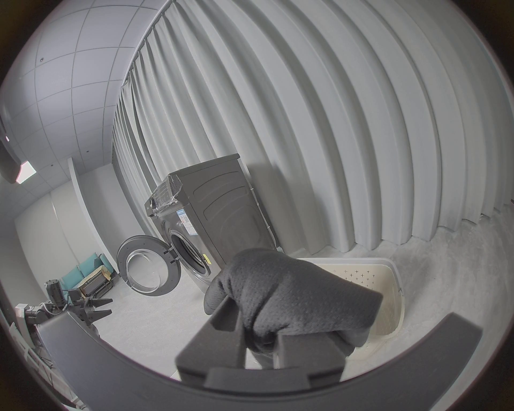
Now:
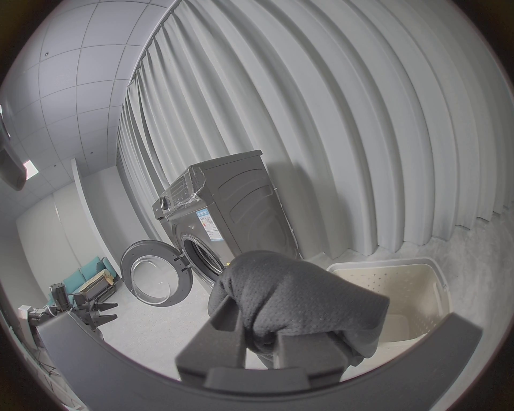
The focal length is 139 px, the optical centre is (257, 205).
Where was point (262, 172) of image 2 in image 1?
[238, 175]
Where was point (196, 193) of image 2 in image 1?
[174, 196]
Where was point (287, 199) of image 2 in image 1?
[267, 198]
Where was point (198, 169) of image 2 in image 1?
[175, 177]
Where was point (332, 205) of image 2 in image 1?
[308, 204]
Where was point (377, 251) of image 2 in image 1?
[354, 248]
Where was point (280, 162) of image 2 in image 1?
[260, 164]
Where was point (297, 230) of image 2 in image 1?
[276, 227]
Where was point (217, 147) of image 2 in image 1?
[204, 149]
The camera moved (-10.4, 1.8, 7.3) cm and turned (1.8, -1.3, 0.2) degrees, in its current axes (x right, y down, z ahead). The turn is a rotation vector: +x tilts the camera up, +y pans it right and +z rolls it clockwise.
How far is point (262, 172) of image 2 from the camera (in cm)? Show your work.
In image 1: (238, 175)
Lens distortion: small
With the camera's turn undone = (238, 175) rotated by (-1.8, 1.3, -0.2) degrees = (241, 180)
Parallax in x = 241 − 262 = -21 px
Pixels from centre = 241 − 257 = -16 px
Depth = (focal length × move right − pixels from centre × move ahead) ÷ parallax = (139 × (-10.4) − (-16) × 7.3) ÷ (-21) = (-1445.6 − (-116.8)) ÷ (-21) = -1328.8 ÷ (-21) = 63.3 cm
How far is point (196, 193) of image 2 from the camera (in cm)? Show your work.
In image 1: (174, 196)
Lens distortion: too large to triangulate
Estimated depth ≈ 36.8 cm
